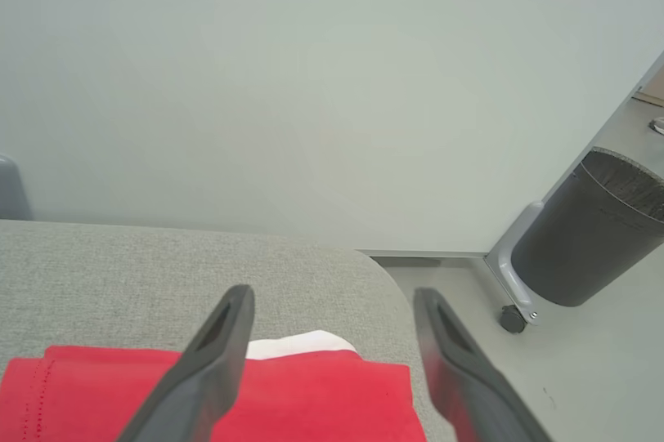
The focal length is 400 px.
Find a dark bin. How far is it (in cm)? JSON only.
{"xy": [615, 210], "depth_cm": 77.5}
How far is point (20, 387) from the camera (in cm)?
16.8
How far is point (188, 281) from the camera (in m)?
0.316
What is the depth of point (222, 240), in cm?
36.7
